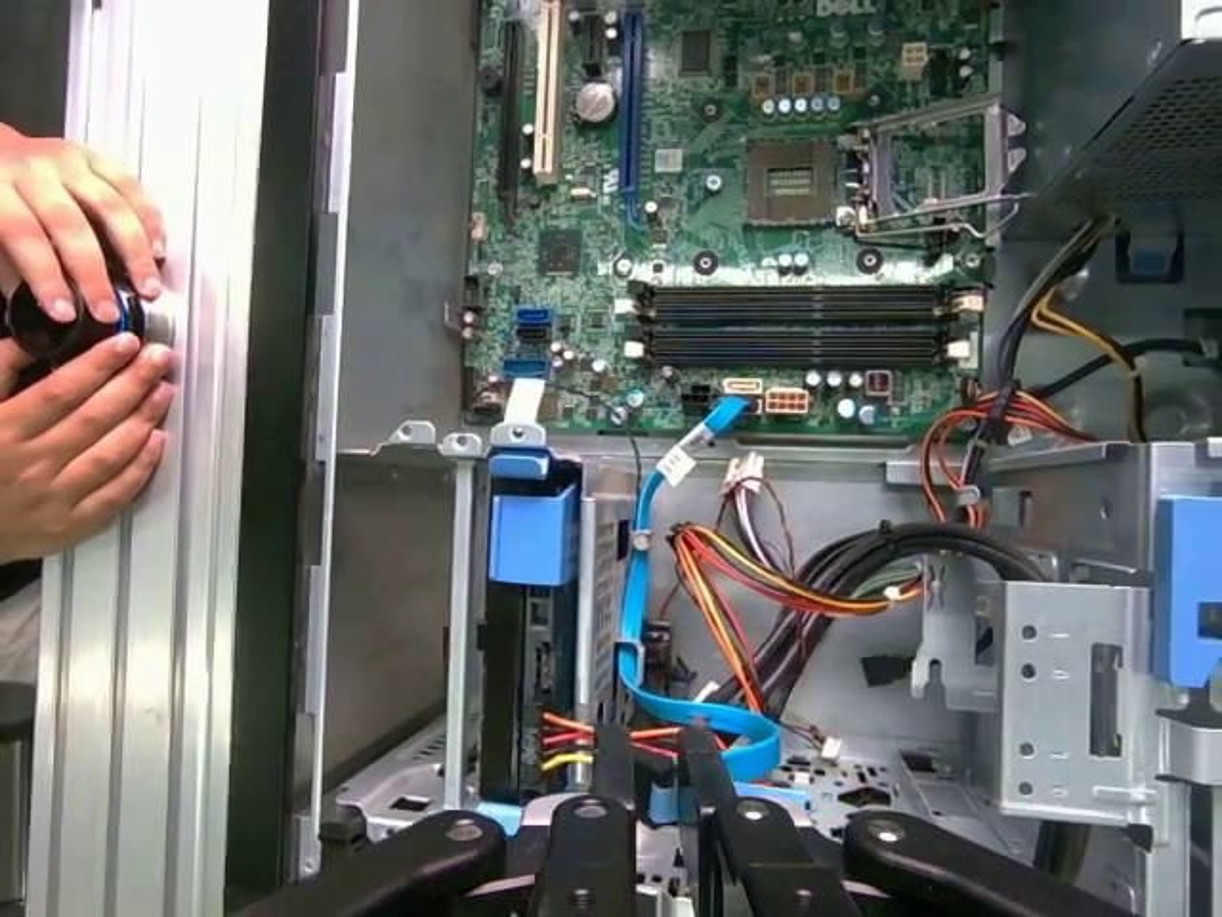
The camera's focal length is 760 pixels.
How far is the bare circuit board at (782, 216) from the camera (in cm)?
35.7
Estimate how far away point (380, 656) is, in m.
0.31
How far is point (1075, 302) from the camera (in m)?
0.34
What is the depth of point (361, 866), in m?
0.09
